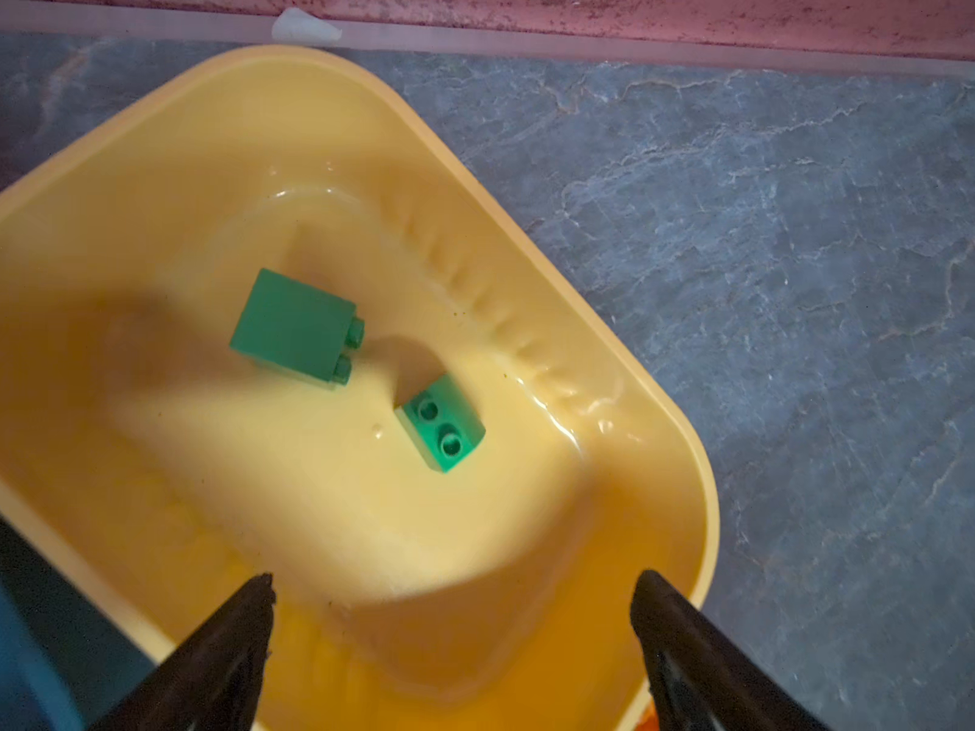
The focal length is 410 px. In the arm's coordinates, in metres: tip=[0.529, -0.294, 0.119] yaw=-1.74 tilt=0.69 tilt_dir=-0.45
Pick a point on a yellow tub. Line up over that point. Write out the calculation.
Yellow tub: at (18, 304)
Spot straight below the gripper: (402, 525)
Gap right in the picture ≈ -0.125 m
Gap up in the picture ≈ 0.074 m
Picture right, in the arm's axes = (cos(yaw), sin(yaw)) = (cos(-1.74), sin(-1.74)) = (-0.168, -0.986)
Picture up, in the arm's axes = (-sin(yaw), cos(yaw)) = (0.986, -0.168)
Move = gap right × picture right + gap up × picture up = -0.125 × (-0.168, -0.986) + 0.074 × (0.986, -0.168) = (0.094, 0.111) m
Target = tip + move = (0.529, -0.294) + (0.094, 0.111) = (0.623, -0.183) m
Distance to move = √(0.094² + 0.111²) = 0.145 m
Already lined up (within 0.02 m)? 0.145 ≥ 0.02, so no
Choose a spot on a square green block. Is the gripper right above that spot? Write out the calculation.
Square green block: at (293, 326)
Spot straight below the gripper: (402, 525)
Gap right in the picture ≈ -0.046 m
Gap up in the picture ≈ 0.075 m
Picture right, in the arm's axes = (cos(yaw), sin(yaw)) = (cos(-1.74), sin(-1.74)) = (-0.168, -0.986)
Picture up, in the arm's axes = (-sin(yaw), cos(yaw)) = (0.986, -0.168)
Move = gap right × picture right + gap up × picture up = -0.046 × (-0.168, -0.986) + 0.075 × (0.986, -0.168) = (0.082, 0.033) m
Target = tip + move = (0.529, -0.294) + (0.082, 0.033) = (0.611, -0.261) m
Distance to move = √(0.082² + 0.033²) = 0.088 m
Lined up (within 0.02 m)? 0.088 ≥ 0.02, so no
